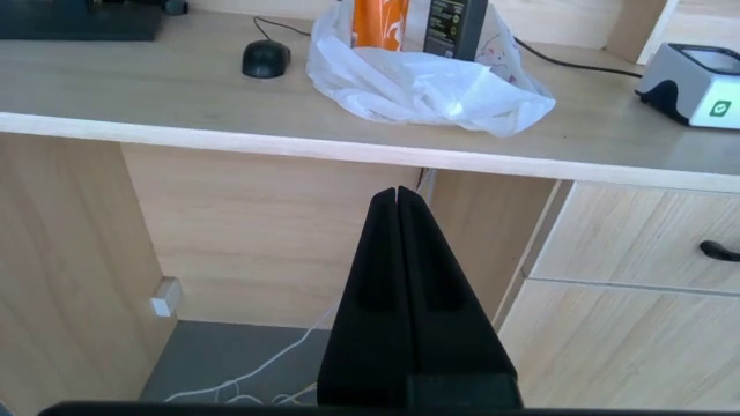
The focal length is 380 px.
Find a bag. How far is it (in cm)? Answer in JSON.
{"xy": [394, 87], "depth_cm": 32.9}
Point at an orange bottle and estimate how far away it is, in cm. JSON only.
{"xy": [378, 23], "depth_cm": 38.9}
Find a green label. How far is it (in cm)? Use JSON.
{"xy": [720, 109], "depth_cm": 39.7}
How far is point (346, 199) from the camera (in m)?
0.887
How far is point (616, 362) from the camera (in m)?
0.520
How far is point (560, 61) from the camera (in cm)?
58.2
